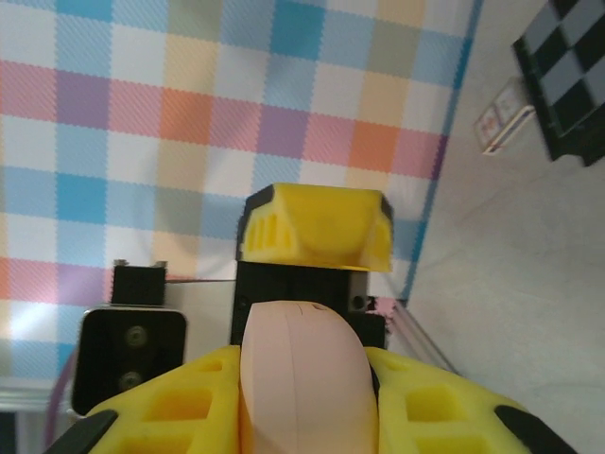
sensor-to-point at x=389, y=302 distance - 80.1 centimetres
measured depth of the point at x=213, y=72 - 64.7 centimetres
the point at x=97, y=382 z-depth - 14.1 centimetres
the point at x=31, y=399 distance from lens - 75.2 centimetres
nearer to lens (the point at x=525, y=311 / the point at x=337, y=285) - The point at x=337, y=285
